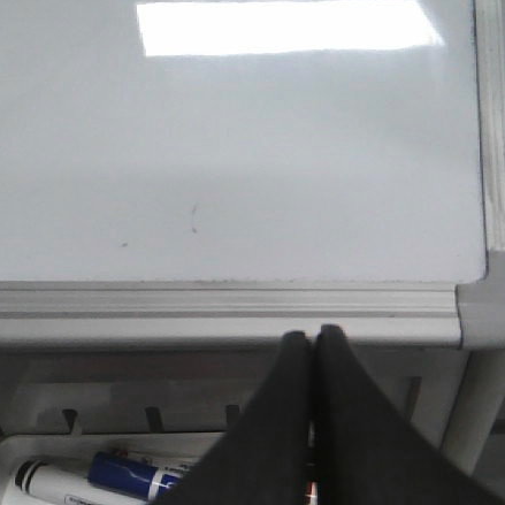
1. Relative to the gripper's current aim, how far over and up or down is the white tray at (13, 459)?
6.3 inches left, 6.1 inches down.
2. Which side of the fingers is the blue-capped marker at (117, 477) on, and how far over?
4.0 inches left.
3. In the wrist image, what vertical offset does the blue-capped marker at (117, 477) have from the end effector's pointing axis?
6.2 inches down.
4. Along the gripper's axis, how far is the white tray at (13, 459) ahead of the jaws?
5.5 inches.
